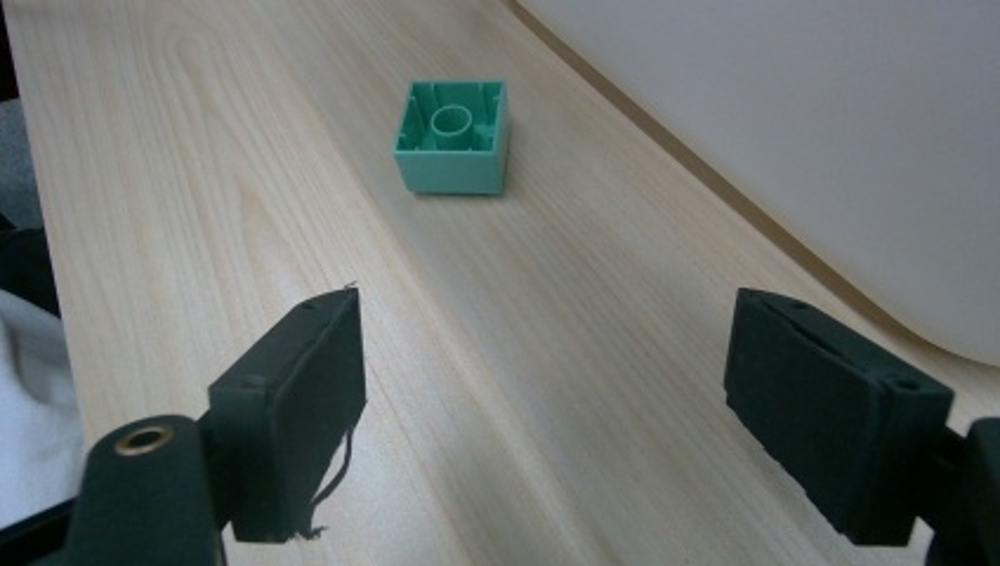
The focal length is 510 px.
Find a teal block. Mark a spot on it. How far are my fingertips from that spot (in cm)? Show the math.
Where the fingertips would meet: pixel (539, 312), depth ≈ 11.2 cm
Teal block: pixel (454, 135), depth ≈ 15.7 cm
Forward = object depth - fingertip depth = 15.7 - 11.2 = 4.5 cm
Right of the fingertips ≈ -2.3 cm
Down from the fingertips ≈ -5.1 cm
Distance = √(forward² + right² + down²) = √(4.5² + (-2.3)² + (-5.1)²) = 7.2 cm
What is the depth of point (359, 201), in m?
0.175
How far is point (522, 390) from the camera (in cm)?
13.8
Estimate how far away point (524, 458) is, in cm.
12.9
